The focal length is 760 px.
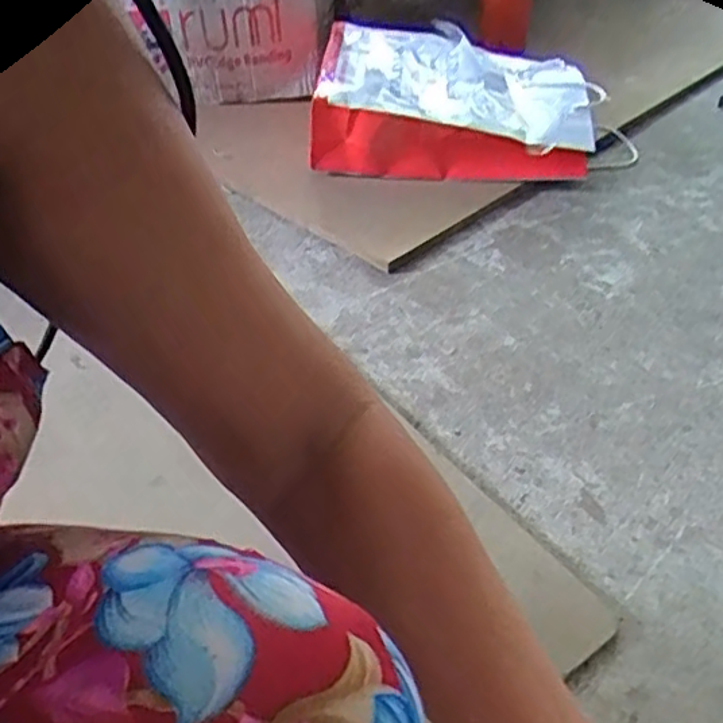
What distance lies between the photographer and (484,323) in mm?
818

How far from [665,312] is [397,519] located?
0.595m

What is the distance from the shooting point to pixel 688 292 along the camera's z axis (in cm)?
82.3

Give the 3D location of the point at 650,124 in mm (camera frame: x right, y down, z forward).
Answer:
(386, -316, 1013)

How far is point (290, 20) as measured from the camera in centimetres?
105.9

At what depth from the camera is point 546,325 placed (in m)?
0.813

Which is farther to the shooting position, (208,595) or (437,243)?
(437,243)

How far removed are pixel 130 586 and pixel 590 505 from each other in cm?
52.7

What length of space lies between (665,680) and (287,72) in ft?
3.025

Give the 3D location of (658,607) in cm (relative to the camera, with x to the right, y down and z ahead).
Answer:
(23.3, 19.3, 59.0)

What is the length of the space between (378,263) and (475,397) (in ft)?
0.755

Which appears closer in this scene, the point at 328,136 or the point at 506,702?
the point at 506,702

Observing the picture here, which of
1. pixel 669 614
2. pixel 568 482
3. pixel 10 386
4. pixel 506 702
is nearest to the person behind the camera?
pixel 10 386

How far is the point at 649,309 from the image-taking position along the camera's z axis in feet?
2.688

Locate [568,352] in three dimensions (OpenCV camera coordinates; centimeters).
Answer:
(21.6, -0.9, 79.0)

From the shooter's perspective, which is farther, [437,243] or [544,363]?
[437,243]

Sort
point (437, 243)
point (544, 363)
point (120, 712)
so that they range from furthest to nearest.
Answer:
point (437, 243), point (544, 363), point (120, 712)

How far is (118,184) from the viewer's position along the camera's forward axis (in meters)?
0.255

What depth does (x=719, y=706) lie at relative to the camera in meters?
0.532

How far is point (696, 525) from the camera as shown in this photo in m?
0.642

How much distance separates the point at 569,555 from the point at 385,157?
0.568 meters

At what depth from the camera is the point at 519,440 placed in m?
0.713

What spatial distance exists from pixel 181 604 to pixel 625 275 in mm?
750
